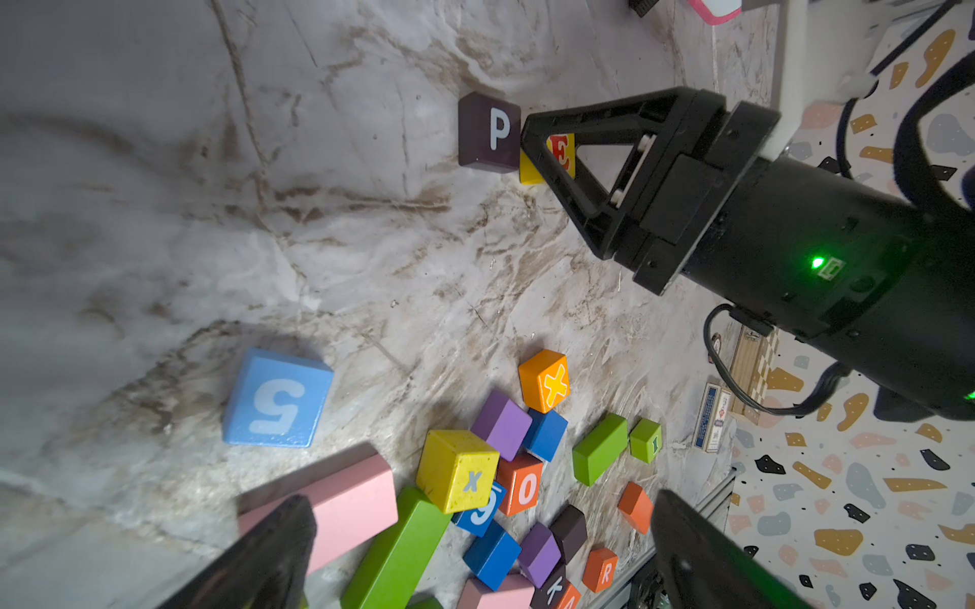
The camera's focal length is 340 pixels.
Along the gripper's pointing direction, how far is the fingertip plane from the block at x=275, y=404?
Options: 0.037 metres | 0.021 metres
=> 0.037 metres
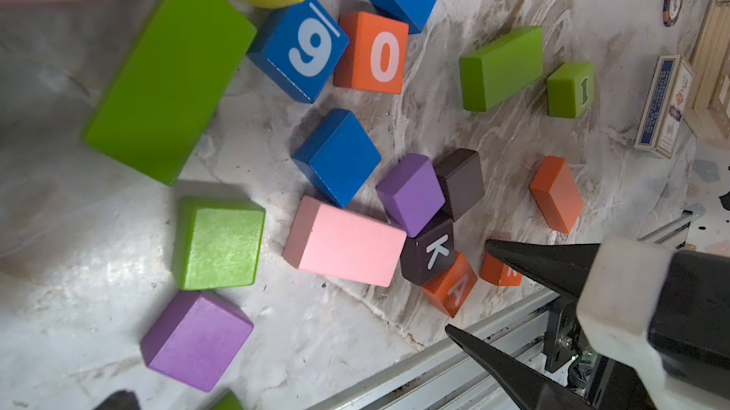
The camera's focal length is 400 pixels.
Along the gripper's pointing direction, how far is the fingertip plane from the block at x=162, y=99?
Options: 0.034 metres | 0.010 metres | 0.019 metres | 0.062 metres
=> 0.062 metres
